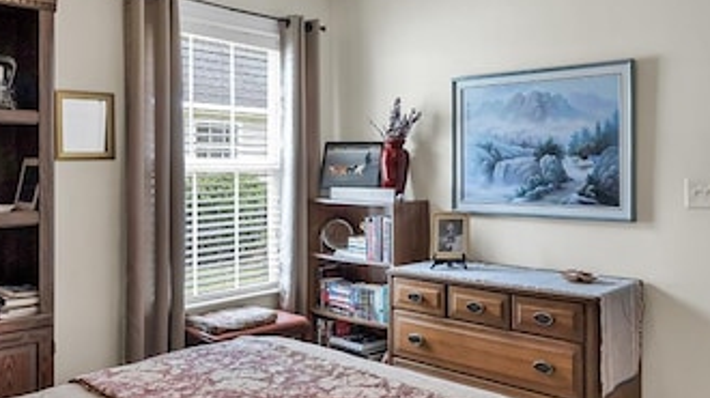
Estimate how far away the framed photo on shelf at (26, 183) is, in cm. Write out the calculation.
Edge pixels: (33, 157), (23, 209)
Real size ≈ 23.4 cm
Apparent size = sqrt((33 - 23)^2 + (209 - 157)^2) = 53 px
Focal length ≈ 650 px
Depth = focal length * real size / apparent size = 650 * 23.4 / 53 = 287.0 cm
